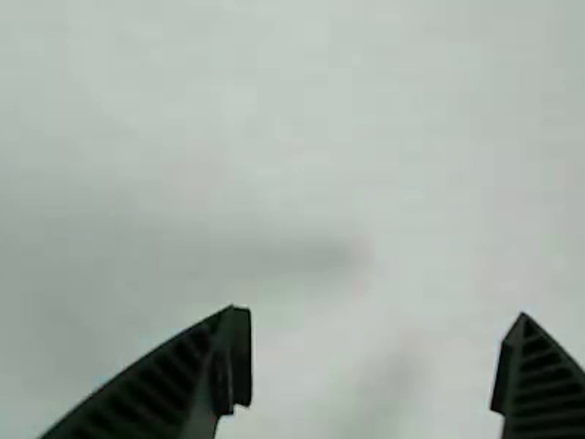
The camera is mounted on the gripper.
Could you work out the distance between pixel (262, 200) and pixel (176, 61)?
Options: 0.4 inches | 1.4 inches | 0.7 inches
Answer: 1.4 inches
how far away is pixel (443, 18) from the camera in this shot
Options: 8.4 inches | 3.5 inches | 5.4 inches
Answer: 5.4 inches
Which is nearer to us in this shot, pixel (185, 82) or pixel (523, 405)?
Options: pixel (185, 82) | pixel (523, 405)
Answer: pixel (523, 405)
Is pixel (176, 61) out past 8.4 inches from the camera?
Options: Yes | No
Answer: No
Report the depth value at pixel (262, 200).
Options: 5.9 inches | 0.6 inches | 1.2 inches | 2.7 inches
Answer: 5.9 inches
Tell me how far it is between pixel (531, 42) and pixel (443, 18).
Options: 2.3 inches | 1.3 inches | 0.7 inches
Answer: 0.7 inches
